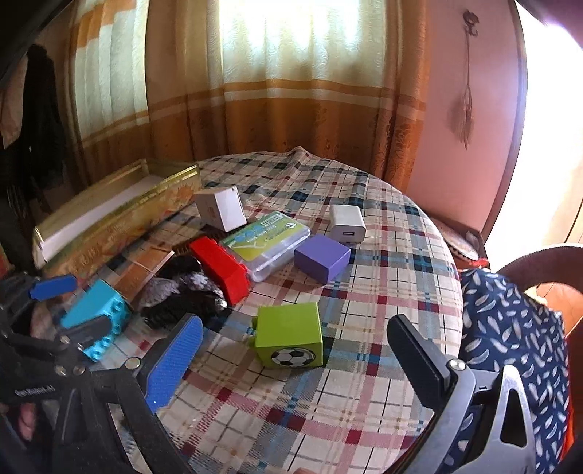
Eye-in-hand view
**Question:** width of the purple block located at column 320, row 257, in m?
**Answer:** about 0.044 m

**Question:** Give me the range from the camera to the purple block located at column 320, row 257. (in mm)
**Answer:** about 193 mm

